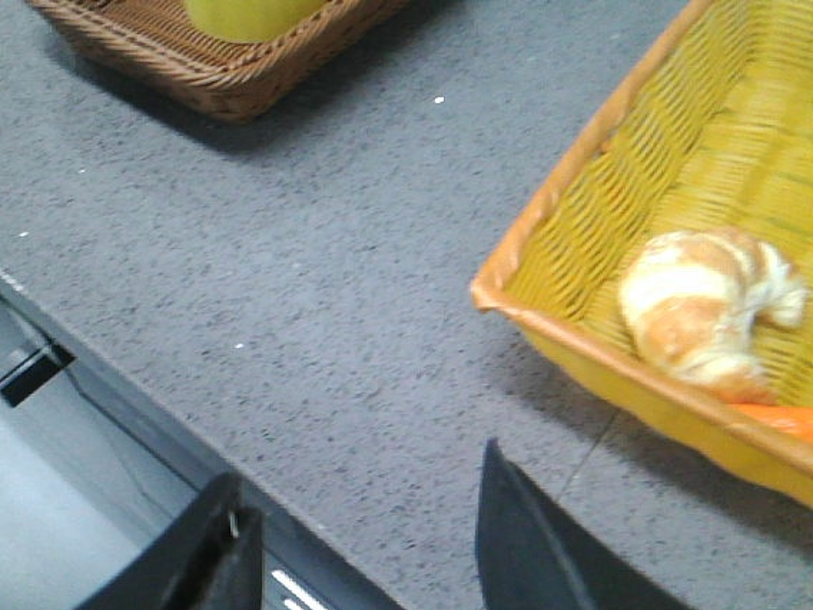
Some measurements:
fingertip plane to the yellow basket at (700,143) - 37 centimetres
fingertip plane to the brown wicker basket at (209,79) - 34 centimetres
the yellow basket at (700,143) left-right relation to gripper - Right
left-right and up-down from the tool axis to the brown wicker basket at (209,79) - Left: 9 centimetres, then up: 6 centimetres
